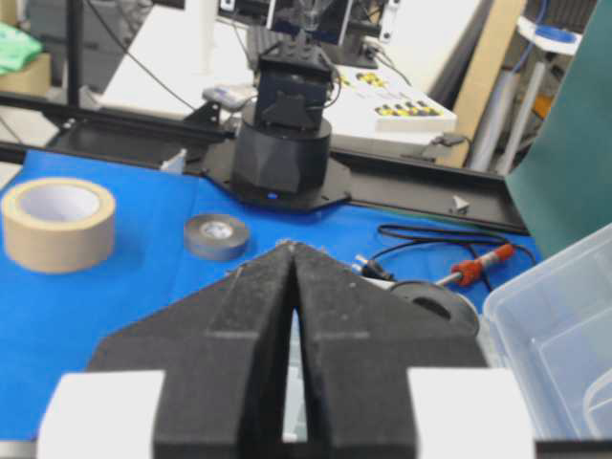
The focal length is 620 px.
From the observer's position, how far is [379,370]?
0.082 metres

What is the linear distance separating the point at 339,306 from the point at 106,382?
4.0 cm

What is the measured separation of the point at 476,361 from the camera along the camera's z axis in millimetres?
82

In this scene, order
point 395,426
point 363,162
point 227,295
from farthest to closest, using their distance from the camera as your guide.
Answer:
point 363,162 > point 227,295 > point 395,426

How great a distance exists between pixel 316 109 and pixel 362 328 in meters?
0.637

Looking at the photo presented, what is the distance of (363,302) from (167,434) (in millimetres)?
43

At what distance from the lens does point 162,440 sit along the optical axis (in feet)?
0.251

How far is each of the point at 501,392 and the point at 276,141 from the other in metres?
0.673

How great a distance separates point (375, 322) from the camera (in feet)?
0.329

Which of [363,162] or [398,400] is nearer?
[398,400]

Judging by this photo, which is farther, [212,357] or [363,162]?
[363,162]

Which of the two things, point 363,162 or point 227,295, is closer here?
point 227,295

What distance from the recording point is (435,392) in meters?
0.078

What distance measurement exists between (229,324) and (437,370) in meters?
0.034

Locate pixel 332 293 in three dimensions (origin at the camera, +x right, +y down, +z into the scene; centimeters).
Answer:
(0.5, 1.0, 11.0)

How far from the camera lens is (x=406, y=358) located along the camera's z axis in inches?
3.34

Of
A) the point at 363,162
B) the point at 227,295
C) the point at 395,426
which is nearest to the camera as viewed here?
the point at 395,426

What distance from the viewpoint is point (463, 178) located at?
882mm

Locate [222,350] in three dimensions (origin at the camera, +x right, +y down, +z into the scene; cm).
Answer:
(-1.1, 1.6, 8.9)

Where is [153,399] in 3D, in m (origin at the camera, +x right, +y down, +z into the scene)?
(-0.019, 0.020, 0.078)

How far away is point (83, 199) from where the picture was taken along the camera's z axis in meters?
0.653

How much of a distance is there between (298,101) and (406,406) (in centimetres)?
65.2

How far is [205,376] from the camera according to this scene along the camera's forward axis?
8.1 centimetres
